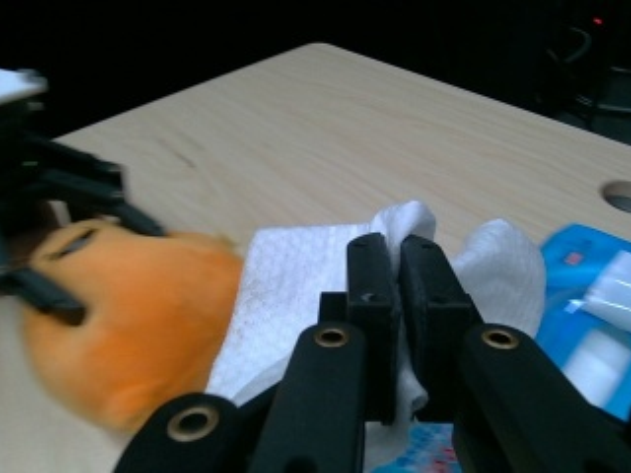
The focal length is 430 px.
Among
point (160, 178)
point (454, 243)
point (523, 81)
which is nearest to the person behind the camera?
point (454, 243)

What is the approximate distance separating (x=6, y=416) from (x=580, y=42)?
1.969 m

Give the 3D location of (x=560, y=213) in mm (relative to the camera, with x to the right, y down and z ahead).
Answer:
(207, -19, 347)

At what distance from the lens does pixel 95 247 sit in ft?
0.795

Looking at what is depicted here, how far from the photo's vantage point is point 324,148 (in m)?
0.465

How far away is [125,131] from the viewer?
1.799ft

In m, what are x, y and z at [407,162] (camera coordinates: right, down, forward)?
(0.093, -0.075, 0.428)

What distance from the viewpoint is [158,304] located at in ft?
0.731

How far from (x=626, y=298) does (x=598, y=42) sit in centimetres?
175.6

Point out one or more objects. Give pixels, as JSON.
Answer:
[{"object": "white wet wipe", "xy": [304, 267]}]

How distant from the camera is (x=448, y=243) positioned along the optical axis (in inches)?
13.33

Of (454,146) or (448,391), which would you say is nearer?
(448,391)

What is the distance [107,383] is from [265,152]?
12.19 inches

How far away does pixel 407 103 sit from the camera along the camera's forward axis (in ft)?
1.701

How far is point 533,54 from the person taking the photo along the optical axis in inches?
57.13

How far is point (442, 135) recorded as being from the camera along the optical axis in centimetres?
45.7

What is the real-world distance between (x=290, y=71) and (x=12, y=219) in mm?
444

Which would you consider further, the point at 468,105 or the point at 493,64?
the point at 493,64
